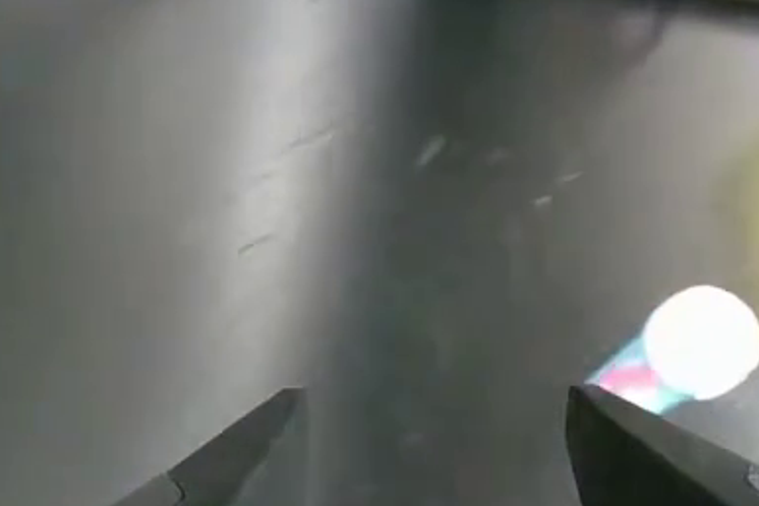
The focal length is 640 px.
Q1. Work out how far the gripper fingertips are from the white cap. I need it in millimetres. Digits only.
A1. 77

